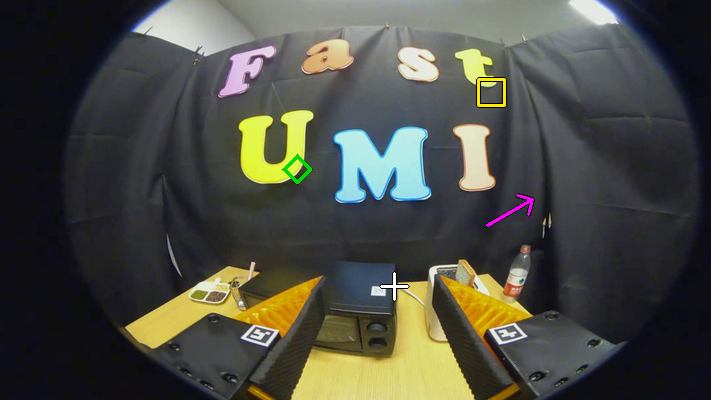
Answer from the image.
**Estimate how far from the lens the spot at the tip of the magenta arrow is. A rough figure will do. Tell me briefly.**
Depth: 72 cm.

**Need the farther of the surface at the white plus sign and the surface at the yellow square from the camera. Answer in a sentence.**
The surface at the yellow square is more distant.

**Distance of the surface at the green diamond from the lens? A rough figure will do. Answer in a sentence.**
It's 79 cm away.

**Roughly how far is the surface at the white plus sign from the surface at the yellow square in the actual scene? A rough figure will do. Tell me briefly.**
Around 106 cm, point to point.

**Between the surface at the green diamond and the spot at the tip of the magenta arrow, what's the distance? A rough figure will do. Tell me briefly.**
approx 102 cm

